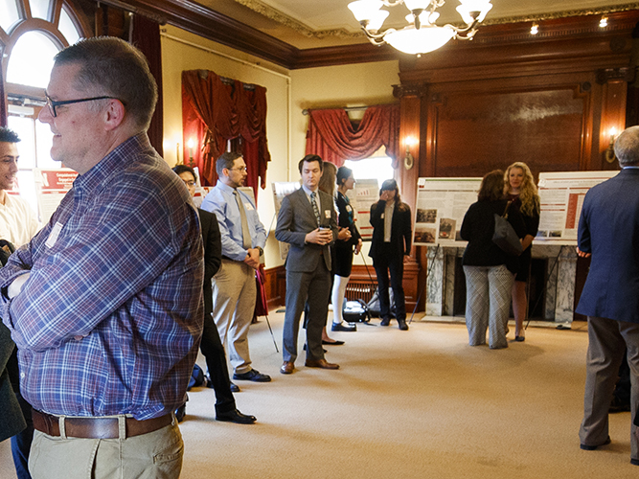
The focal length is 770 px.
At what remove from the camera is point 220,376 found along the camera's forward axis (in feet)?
13.6

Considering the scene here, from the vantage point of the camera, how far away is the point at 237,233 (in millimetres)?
5026

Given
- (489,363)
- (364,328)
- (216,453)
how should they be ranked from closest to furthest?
(216,453) → (489,363) → (364,328)

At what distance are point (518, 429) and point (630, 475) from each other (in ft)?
2.20

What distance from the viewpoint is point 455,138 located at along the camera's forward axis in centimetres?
915

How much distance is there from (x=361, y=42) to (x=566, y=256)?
3.31 meters

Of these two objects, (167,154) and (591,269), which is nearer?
(591,269)

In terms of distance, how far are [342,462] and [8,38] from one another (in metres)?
3.51

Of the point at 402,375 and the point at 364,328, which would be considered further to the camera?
the point at 364,328

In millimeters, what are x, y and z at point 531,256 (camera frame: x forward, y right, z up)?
(7405, 1736, -145)

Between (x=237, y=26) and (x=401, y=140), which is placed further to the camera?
(x=401, y=140)

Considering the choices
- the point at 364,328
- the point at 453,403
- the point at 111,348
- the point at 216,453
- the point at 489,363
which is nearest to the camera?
the point at 111,348

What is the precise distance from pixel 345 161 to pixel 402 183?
81 cm

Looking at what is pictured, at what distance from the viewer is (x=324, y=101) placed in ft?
31.8

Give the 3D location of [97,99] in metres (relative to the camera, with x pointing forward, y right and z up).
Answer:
(1.24, -0.37, 0.24)

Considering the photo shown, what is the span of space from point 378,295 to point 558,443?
147 inches

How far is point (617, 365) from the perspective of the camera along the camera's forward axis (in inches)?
155

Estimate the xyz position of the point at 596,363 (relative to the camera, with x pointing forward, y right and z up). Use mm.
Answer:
(3930, 1188, -561)

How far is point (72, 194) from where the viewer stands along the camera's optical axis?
4.13 feet

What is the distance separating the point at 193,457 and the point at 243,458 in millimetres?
238

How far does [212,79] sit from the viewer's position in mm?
7405

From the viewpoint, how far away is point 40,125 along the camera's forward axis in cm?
561

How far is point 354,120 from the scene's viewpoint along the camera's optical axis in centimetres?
962
